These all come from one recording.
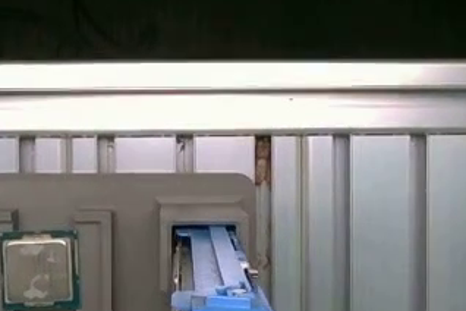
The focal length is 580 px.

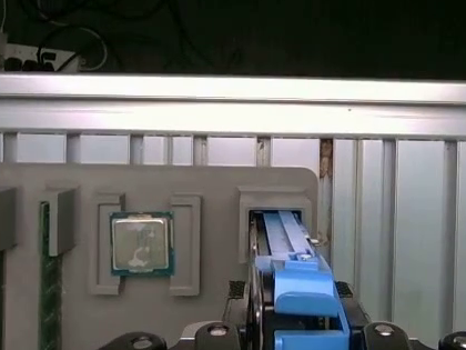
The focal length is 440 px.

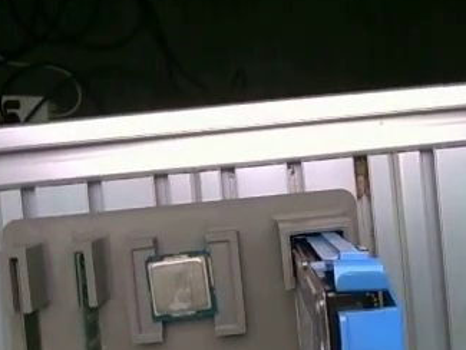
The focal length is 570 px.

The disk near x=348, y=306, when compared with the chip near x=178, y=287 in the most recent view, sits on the right.
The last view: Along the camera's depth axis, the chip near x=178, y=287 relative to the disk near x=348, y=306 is farther.
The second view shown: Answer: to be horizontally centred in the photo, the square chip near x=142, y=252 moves right.
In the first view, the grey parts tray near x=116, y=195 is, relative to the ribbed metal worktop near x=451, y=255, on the left.
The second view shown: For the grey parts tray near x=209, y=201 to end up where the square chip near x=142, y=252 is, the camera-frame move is 37 mm left, 28 mm down and 11 mm back.
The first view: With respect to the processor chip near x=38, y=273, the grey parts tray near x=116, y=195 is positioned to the right in the frame.
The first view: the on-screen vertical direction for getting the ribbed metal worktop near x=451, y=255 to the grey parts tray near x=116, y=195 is up
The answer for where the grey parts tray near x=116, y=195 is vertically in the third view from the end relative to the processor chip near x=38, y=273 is up.
